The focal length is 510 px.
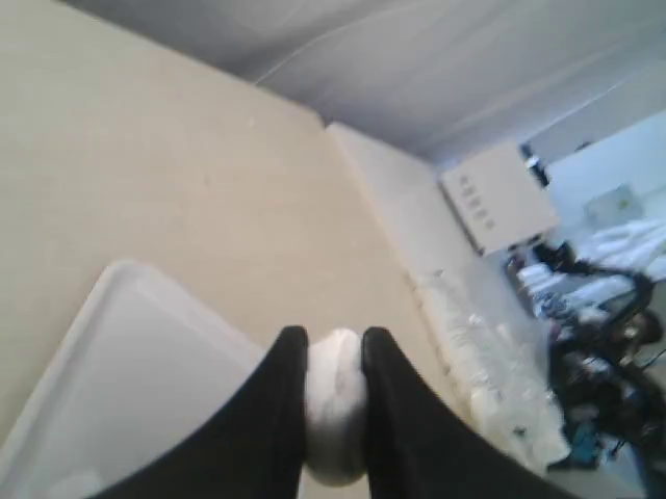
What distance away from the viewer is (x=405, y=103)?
124.7 cm

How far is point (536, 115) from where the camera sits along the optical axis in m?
1.702

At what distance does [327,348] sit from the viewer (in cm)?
11.2

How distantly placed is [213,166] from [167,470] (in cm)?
47.2

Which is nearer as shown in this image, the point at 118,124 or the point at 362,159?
the point at 118,124

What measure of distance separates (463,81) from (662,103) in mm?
2924

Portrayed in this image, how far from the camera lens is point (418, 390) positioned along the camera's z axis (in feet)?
0.289

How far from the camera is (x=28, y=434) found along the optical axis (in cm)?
23.5

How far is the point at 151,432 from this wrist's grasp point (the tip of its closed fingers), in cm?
21.9

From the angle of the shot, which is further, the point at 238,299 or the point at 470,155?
the point at 470,155

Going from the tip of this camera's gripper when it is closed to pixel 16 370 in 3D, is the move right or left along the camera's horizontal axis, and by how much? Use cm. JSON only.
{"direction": "left", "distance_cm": 15.4}

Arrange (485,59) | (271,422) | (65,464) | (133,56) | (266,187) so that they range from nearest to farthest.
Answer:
(271,422)
(65,464)
(133,56)
(266,187)
(485,59)

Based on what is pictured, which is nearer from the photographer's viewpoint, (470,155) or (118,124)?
(118,124)

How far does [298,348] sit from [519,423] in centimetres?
78.3

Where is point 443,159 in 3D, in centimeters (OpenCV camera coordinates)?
(37.0, -21.8, 168.8)

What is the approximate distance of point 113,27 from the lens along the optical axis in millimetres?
495

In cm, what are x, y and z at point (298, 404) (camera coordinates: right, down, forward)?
(-0.6, 3.2, 9.3)

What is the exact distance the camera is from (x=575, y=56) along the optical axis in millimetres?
1447

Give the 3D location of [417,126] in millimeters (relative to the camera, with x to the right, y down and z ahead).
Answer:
(234, -271, 1393)

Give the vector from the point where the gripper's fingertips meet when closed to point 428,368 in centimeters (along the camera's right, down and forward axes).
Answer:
(13.4, 16.9, 60.2)

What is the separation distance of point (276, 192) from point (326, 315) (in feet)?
0.525

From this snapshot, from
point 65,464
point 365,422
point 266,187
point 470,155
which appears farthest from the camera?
point 470,155

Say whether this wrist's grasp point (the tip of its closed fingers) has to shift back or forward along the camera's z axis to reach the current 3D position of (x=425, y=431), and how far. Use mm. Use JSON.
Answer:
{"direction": "back", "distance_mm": 45}

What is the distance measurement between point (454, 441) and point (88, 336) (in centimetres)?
26.8

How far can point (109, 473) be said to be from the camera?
0.855 ft

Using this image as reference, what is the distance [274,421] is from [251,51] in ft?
2.661

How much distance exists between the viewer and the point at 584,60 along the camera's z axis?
1.491 meters
